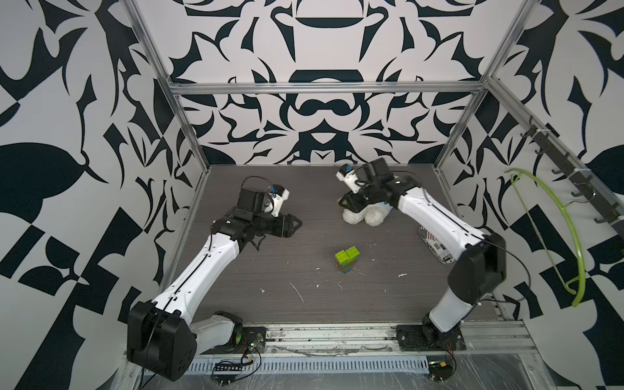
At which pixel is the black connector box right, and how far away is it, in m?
(439, 371), 0.728 m
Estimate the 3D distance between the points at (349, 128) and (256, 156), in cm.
47.2
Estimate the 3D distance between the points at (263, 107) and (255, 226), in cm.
60.9
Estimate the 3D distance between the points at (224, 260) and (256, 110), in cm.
71.8
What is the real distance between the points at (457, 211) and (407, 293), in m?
0.51
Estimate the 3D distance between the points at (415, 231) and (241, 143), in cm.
87.0
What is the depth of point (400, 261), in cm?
92.3
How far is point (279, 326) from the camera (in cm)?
78.1
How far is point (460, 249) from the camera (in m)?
0.47
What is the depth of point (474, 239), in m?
0.48
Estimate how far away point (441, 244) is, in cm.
52.4
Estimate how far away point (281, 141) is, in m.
1.16
